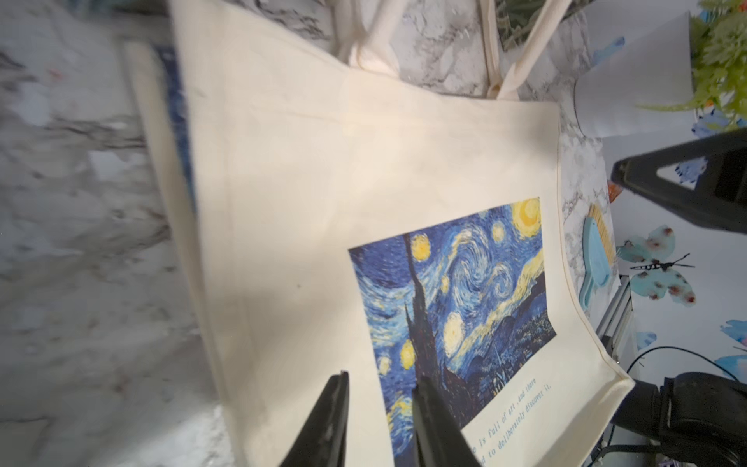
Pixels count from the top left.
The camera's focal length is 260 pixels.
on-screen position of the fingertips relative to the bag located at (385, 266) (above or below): below
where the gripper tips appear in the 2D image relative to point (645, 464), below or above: above
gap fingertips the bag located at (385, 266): 6.7 cm
